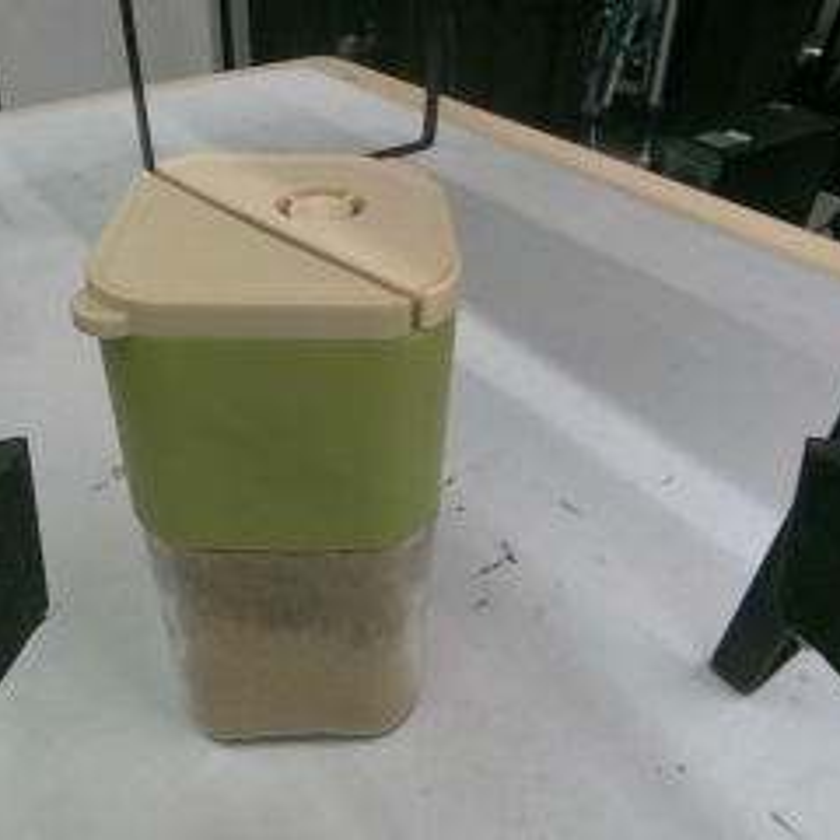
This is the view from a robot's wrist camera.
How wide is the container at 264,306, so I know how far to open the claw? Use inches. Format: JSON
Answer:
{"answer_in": 2.2}
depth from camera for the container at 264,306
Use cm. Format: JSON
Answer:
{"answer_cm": 11.1}
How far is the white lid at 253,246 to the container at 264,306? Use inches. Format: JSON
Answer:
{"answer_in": 0.7}
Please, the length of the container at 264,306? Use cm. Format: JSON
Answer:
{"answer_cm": 13.1}
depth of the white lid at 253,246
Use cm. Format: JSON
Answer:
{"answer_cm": 12.4}
